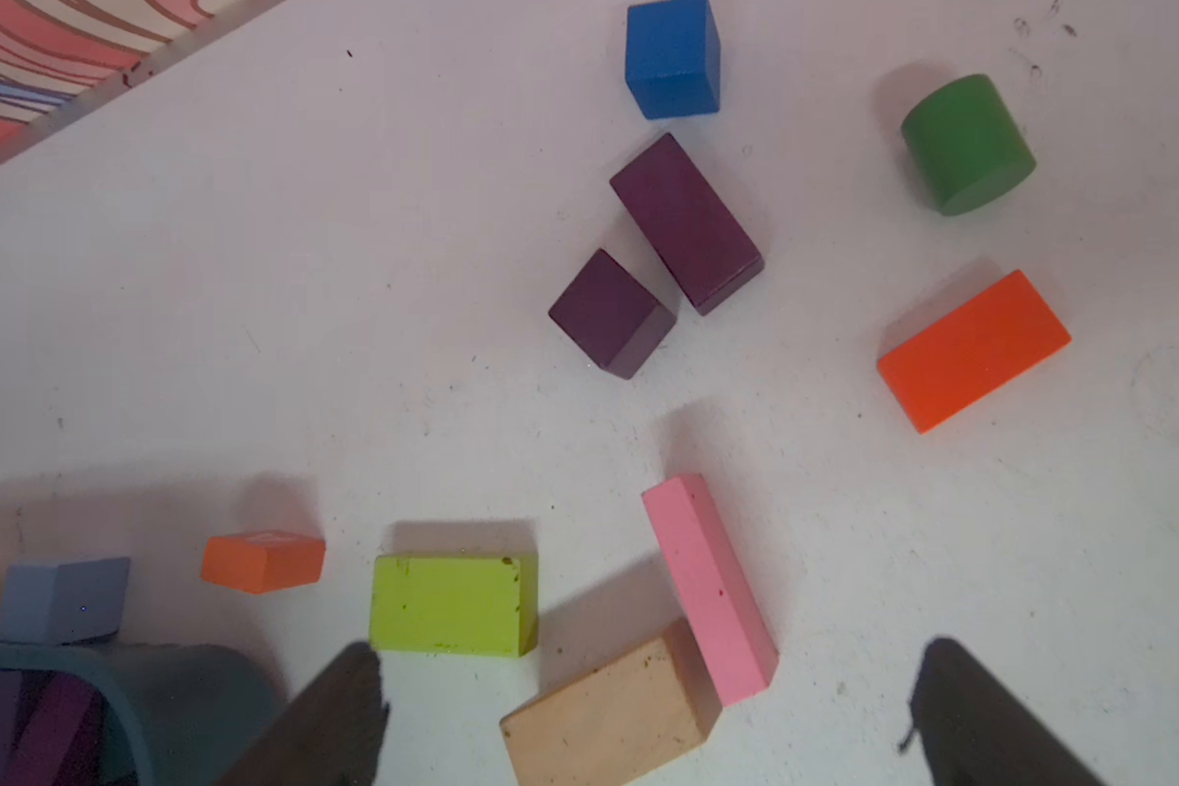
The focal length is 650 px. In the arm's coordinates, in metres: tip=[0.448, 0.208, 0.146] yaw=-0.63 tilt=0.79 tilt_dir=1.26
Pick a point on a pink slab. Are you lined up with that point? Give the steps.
Pink slab: at (710, 585)
Going straight down, the gripper lands at: (770, 581)
Offset right in the image ≈ -0.014 m
Offset up in the image ≈ 0.001 m
Image right, in the arm's axes = (cos(yaw), sin(yaw)) = (cos(-0.63), sin(-0.63)) = (0.808, -0.589)
Image up, in the arm's axes = (-sin(yaw), cos(yaw)) = (0.589, 0.808)
Move = offset right · image right + offset up · image up = -0.014 · (0.808, -0.589) + 0.001 · (0.589, 0.808) = (-0.011, 0.009) m
Target = tip + move = (0.448, 0.208) + (-0.011, 0.009) = (0.437, 0.217) m
Distance to move = √((-0.011)² + 0.009²) = 0.014 m
Lined up (within 0.02 m)? 0.014 < 0.02, so yes
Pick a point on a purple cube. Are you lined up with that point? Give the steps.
Purple cube: at (613, 314)
Going straight down, the gripper lands at: (770, 581)
Offset right in the image ≈ -0.046 m
Offset up in the image ≈ 0.082 m
Image right, in the arm's axes = (cos(yaw), sin(yaw)) = (cos(-0.63), sin(-0.63)) = (0.808, -0.589)
Image up, in the arm's axes = (-sin(yaw), cos(yaw)) = (0.589, 0.808)
Move = offset right · image right + offset up · image up = -0.046 · (0.808, -0.589) + 0.082 · (0.589, 0.808) = (0.011, 0.093) m
Target = tip + move = (0.448, 0.208) + (0.011, 0.093) = (0.459, 0.301) m
Distance to move = √(0.011² + 0.093²) = 0.094 m
Lined up (within 0.02 m)? 0.094 ≥ 0.02, so no
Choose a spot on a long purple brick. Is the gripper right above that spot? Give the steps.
Long purple brick: at (685, 222)
Going straight down, the gripper lands at: (770, 581)
Offset right in the image ≈ -0.023 m
Offset up in the image ≈ 0.115 m
Image right, in the arm's axes = (cos(yaw), sin(yaw)) = (cos(-0.63), sin(-0.63)) = (0.808, -0.589)
Image up, in the arm's axes = (-sin(yaw), cos(yaw)) = (0.589, 0.808)
Move = offset right · image right + offset up · image up = -0.023 · (0.808, -0.589) + 0.115 · (0.589, 0.808) = (0.049, 0.106) m
Target = tip + move = (0.448, 0.208) + (0.049, 0.106) = (0.497, 0.314) m
Distance to move = √(0.049² + 0.106²) = 0.117 m
Lined up (within 0.02 m)? 0.117 ≥ 0.02, so no
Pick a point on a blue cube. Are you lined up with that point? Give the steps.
Blue cube: at (669, 53)
Going straight down, the gripper lands at: (770, 581)
Offset right in the image ≈ -0.025 m
Offset up in the image ≈ 0.171 m
Image right, in the arm's axes = (cos(yaw), sin(yaw)) = (cos(-0.63), sin(-0.63)) = (0.808, -0.589)
Image up, in the arm's axes = (-sin(yaw), cos(yaw)) = (0.589, 0.808)
Move = offset right · image right + offset up · image up = -0.025 · (0.808, -0.589) + 0.171 · (0.589, 0.808) = (0.081, 0.153) m
Target = tip + move = (0.448, 0.208) + (0.081, 0.153) = (0.529, 0.361) m
Distance to move = √(0.081² + 0.153²) = 0.173 m
Lined up (within 0.02 m)? 0.173 ≥ 0.02, so no
